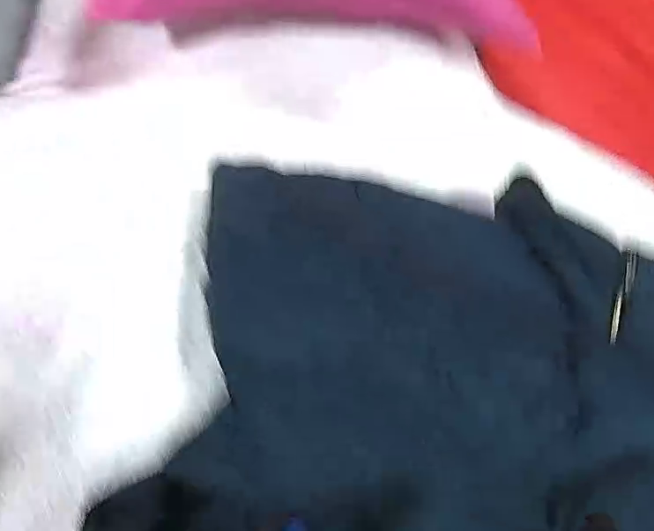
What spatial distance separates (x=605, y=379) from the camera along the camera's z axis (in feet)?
0.742

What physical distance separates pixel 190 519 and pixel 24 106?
1.084ft

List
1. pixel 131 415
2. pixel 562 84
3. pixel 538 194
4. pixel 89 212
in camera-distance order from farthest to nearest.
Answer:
pixel 562 84 > pixel 538 194 > pixel 89 212 > pixel 131 415

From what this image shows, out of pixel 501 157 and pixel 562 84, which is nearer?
pixel 501 157

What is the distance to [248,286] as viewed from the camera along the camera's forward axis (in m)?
0.210

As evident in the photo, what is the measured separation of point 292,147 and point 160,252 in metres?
0.156

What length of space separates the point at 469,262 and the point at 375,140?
0.598 feet

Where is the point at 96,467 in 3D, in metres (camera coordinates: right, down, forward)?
(-0.088, 0.068, 0.178)

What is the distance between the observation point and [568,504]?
0.632 feet

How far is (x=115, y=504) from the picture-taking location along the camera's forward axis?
0.527 ft

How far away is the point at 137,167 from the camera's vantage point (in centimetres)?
30.8

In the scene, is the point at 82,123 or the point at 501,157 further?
the point at 501,157

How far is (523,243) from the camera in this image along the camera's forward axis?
0.325m

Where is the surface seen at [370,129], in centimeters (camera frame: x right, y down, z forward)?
(3.3, -11.5, 44.5)

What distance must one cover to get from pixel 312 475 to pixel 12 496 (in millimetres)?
113

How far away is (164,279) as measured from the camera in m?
0.254

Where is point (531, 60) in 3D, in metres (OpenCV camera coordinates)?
(0.255, -0.287, 0.654)

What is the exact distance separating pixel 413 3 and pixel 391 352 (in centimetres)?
31.8

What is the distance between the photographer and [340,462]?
182 millimetres

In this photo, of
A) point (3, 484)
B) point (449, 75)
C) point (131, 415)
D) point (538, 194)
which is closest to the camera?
point (3, 484)

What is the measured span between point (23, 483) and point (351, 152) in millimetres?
323

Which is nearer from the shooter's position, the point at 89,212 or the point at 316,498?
the point at 316,498

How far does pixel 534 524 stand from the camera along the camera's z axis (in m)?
0.193
